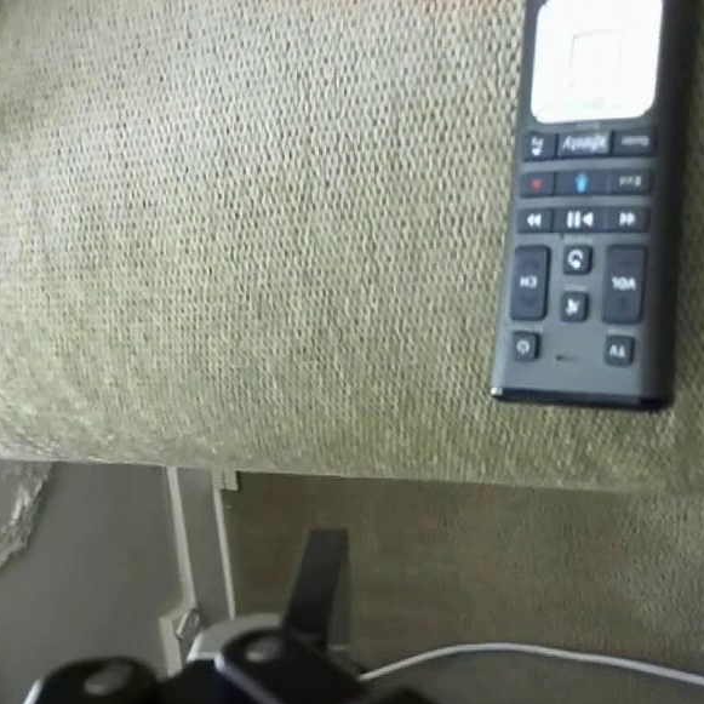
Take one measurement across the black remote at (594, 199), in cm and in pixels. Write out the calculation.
Real size ~ 4.4 cm
Edges: (514, 195), (677, 205)
Size in the image = sqrt((677 - 514)**2 + (205 - 195)**2) = 163 px
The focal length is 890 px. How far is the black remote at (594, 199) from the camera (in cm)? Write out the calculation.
Depth = focal length * real size / size in the image = 890 * 4.4 / 163 = 24.0 cm
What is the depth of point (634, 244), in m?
0.24
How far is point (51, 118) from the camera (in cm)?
35.1
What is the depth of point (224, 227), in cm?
32.5
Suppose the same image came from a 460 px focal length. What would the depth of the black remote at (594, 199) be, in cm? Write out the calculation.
Depth = focal length * real size / size in the image = 460 * 4.4 / 163 = 12.4 cm
